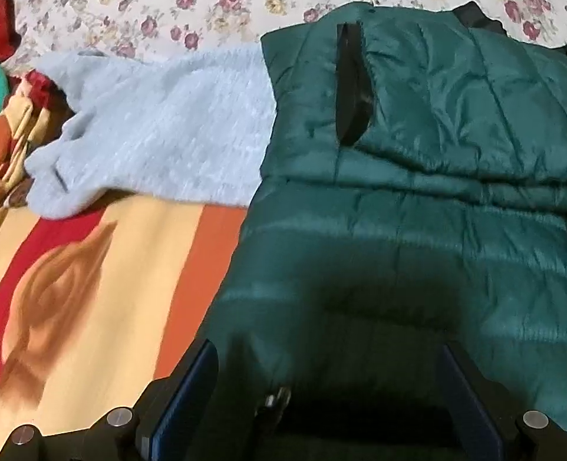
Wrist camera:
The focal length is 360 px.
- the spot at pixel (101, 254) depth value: 9 inches
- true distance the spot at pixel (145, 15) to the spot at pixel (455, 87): 15 inches
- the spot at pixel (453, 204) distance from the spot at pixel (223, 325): 6 inches
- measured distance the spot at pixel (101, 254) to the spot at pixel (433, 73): 10 inches
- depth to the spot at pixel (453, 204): 8 inches
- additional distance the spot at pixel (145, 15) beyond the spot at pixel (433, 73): 7 inches
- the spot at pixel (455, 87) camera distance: 8 inches
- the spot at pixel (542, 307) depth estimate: 6 inches
